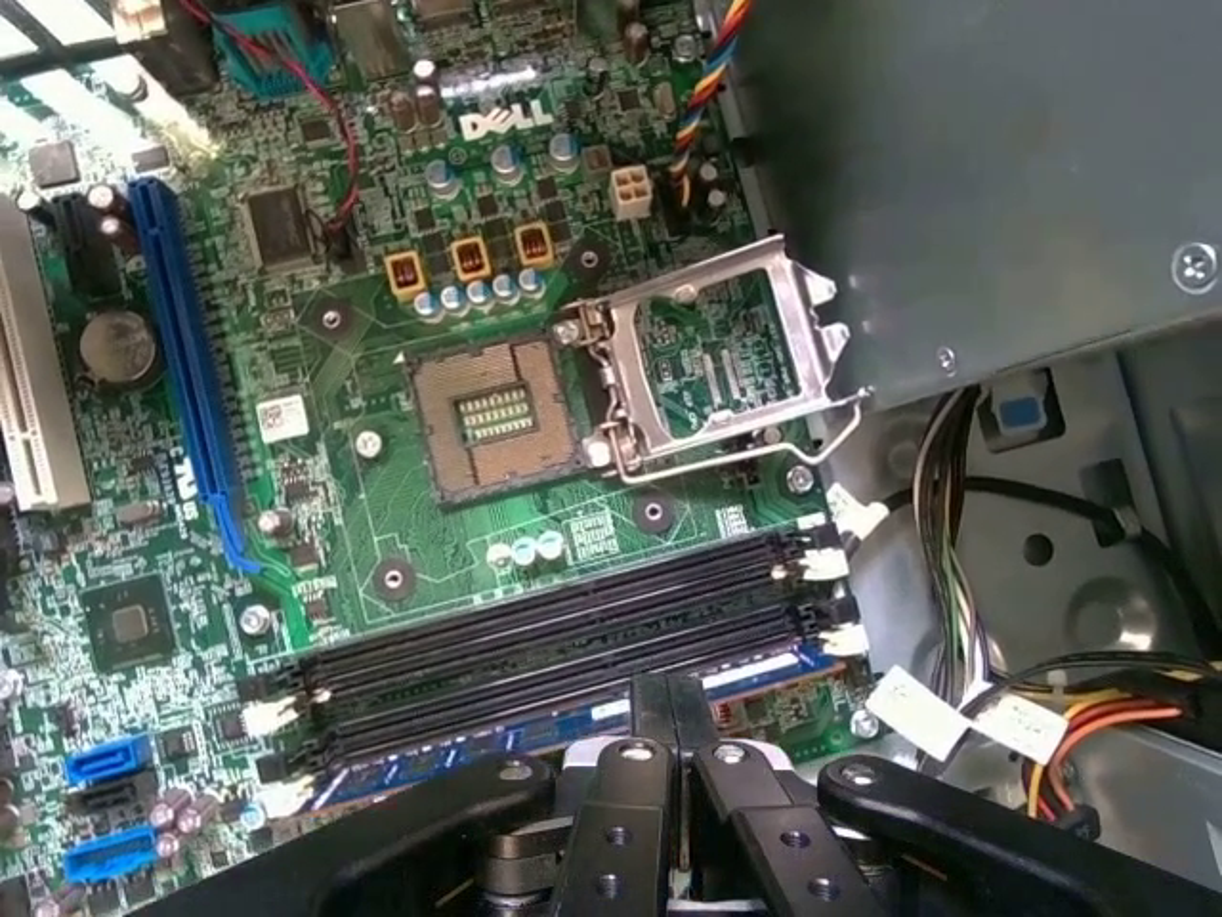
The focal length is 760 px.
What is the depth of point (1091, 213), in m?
0.108
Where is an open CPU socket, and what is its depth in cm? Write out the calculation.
Position in the image: (487, 409)
Endpoints: (424, 436), (564, 398)
Span in pixels = √((564 − 424)² + (436 − 398)²) = 145 px
Physical span ≈ 4.1 cm
Distance = focal length × physical span / span in pixels = 760 × 4.1 / 145 = 21.5 cm
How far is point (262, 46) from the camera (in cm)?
19.4
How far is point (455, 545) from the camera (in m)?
0.212
